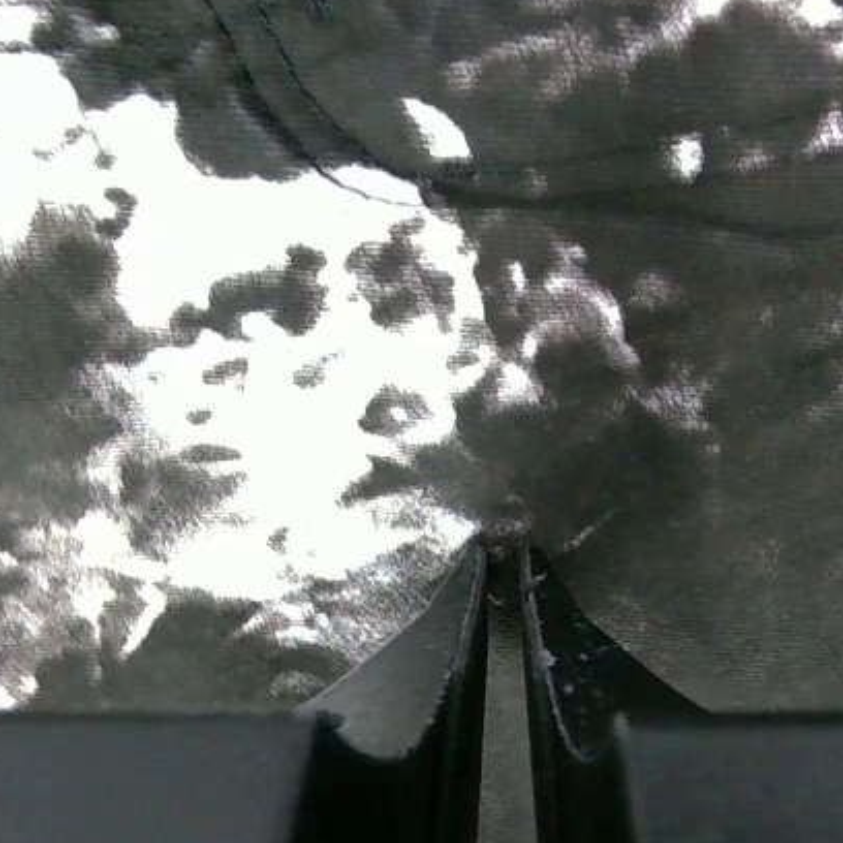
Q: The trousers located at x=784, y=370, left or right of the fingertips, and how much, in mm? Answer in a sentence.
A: To be in line with the trousers located at x=784, y=370, the fingertips should slide 45 mm right.
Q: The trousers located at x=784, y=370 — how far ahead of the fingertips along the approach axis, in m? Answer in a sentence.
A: Projected onto the approach axis, the distance from the fingertips to the trousers located at x=784, y=370 comes to 0.011 m.
